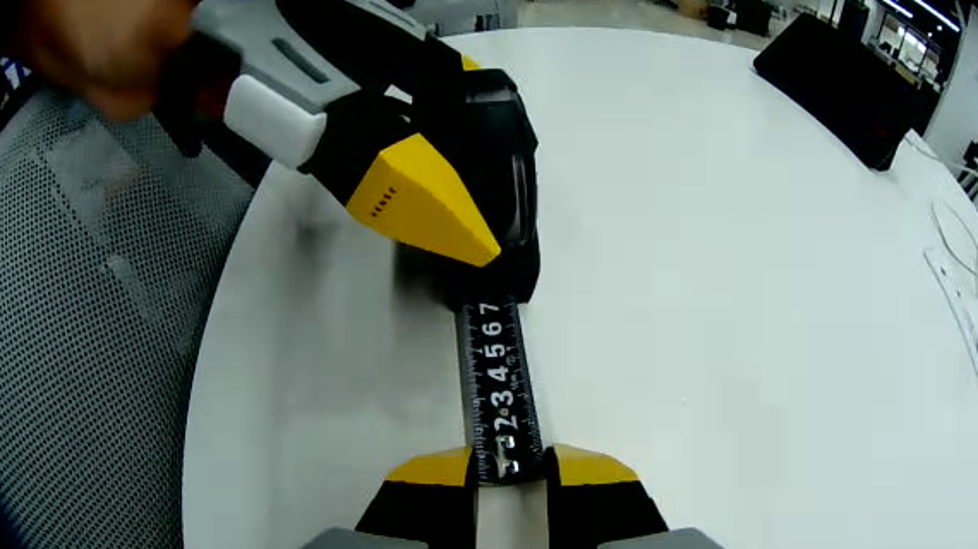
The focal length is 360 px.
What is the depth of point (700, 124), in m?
0.25
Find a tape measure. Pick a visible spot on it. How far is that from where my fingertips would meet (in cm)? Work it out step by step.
Where the fingertips would meet: pixel (511, 443), depth ≈ 12.5 cm
Tape measure: pixel (505, 429), depth ≈ 11.5 cm
Ahead = object depth - fingertip depth = 11.5 - 12.5 = -1.0 cm
Right of the fingertips ≈ -0.3 cm
Down from the fingertips ≈ -1.1 cm
Distance = √(ahead² + right² + down²) = √((-1.0)² + (-0.3)² + (-1.1)²) = 1.5 cm
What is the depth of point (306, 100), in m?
0.08
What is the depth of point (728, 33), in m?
2.71
